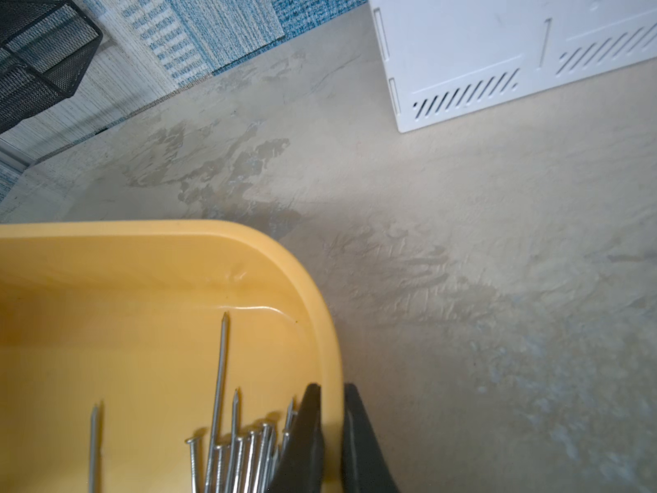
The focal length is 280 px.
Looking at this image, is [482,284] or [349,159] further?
[349,159]

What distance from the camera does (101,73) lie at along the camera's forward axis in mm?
435

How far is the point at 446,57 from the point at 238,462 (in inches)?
8.83

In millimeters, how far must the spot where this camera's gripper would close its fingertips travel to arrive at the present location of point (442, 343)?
62

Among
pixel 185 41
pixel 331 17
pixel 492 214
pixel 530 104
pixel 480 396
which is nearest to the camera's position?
pixel 480 396

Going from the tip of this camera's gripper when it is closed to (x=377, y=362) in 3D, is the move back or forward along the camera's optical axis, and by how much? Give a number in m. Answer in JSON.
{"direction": "forward", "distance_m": 0.040}

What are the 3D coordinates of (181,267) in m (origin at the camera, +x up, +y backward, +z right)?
(-0.010, -0.143, -0.075)

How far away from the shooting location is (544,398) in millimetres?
107

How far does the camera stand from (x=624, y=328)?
10.7 cm

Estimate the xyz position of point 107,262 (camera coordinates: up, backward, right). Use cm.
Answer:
(-0.8, -14.4, -11.5)

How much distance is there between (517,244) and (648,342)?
54mm

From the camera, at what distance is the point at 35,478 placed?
15.3cm

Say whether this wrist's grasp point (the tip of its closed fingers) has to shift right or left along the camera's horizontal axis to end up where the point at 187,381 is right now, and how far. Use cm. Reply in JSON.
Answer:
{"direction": "left", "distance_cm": 8.0}

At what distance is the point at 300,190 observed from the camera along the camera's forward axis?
0.698ft

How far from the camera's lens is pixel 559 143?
0.490 feet

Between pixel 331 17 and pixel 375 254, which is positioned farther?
pixel 331 17

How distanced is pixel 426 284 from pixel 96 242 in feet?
0.531

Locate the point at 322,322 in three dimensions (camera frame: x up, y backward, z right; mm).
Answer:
(-23, -91, -2)

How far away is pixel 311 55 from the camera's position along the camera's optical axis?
1.001 feet

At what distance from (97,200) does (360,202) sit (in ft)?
1.166

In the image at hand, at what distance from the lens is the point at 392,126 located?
0.671 ft

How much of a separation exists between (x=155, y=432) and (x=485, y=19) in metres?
0.265

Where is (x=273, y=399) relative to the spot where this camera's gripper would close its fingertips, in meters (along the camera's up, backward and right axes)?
(-0.023, -0.046, -0.029)

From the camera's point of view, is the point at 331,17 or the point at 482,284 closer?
the point at 482,284

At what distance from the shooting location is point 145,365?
16.3 centimetres

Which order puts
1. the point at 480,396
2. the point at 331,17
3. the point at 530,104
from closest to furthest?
the point at 480,396 → the point at 530,104 → the point at 331,17

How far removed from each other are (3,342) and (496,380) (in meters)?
0.278
